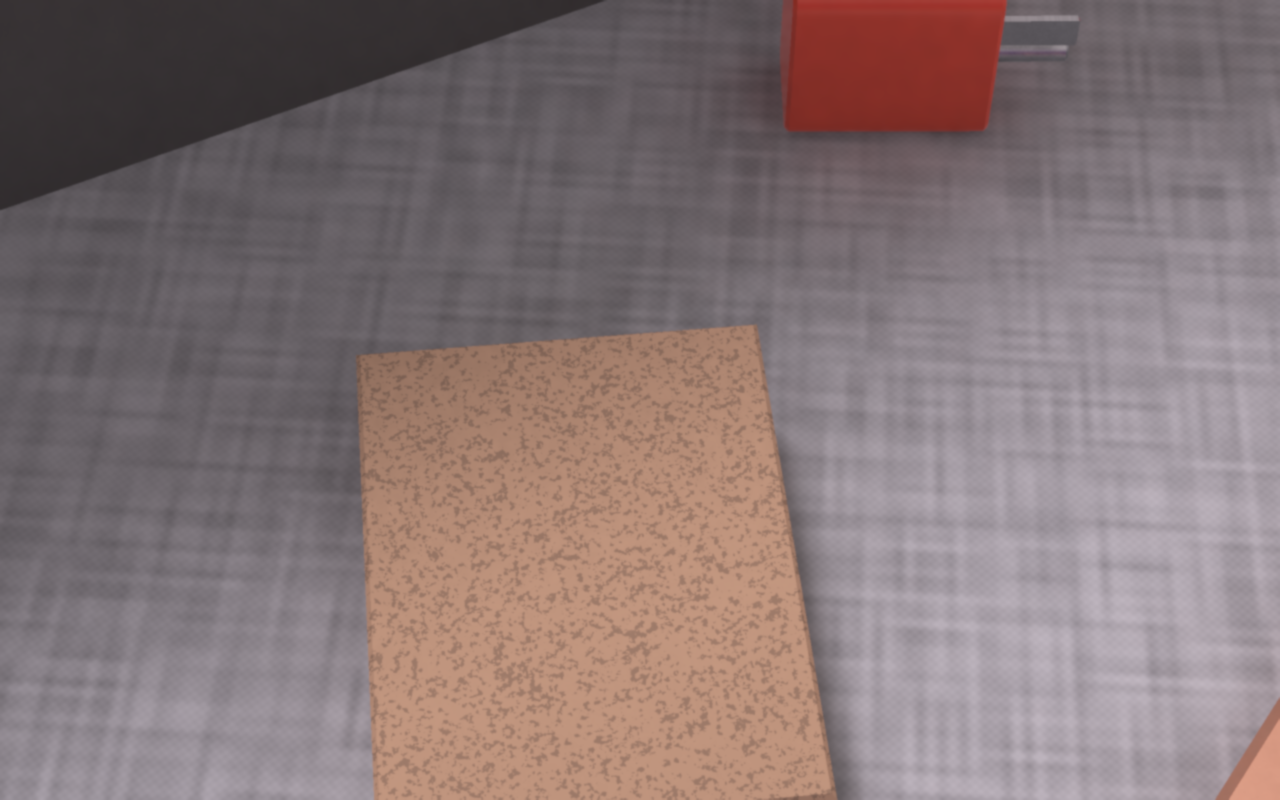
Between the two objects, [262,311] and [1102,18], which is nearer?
[262,311]

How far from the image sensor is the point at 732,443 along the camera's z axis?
41.9cm

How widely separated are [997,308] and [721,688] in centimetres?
11.5

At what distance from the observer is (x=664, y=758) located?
1.255ft

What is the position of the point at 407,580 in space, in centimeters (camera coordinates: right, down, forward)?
(-3.7, 2.9, 40.2)

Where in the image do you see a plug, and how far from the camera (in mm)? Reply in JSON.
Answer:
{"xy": [905, 61], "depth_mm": 480}

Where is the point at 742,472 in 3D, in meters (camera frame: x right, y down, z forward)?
(0.017, 0.012, 0.416)

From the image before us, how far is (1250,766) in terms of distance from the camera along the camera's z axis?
39.7 cm

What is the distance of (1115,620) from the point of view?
0.43 m

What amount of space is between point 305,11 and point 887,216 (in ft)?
0.39

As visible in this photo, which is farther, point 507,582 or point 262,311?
point 262,311

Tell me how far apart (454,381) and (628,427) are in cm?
3.1

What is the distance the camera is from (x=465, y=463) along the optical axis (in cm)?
41.7

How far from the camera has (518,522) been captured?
40.9cm

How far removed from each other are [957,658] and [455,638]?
0.09 m

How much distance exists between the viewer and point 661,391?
426mm

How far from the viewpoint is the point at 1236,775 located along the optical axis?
39.7 centimetres
